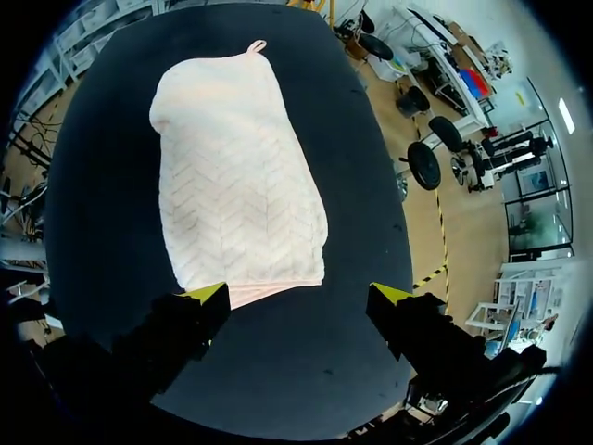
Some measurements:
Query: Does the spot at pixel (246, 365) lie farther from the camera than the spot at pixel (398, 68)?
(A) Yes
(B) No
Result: B
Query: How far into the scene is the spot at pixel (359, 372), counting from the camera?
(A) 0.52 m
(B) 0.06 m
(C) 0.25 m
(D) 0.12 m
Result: C
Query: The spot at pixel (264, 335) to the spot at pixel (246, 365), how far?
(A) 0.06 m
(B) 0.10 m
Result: A
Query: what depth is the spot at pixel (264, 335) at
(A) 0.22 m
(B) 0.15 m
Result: A
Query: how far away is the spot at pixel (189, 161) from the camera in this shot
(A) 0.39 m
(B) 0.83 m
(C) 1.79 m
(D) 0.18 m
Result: D
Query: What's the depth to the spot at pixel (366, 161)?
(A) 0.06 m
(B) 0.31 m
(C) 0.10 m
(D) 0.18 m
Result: B
